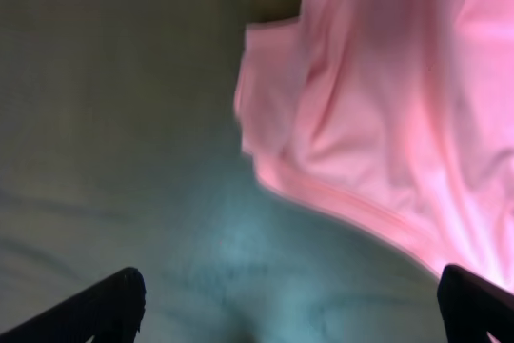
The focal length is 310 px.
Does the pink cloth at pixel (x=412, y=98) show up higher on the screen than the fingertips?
yes
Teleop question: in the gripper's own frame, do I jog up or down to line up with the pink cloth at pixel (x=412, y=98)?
up
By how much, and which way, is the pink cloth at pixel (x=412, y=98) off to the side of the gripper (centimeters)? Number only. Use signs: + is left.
-9.5
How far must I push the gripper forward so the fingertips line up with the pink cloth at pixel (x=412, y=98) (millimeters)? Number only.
159
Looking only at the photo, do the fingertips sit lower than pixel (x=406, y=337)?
no
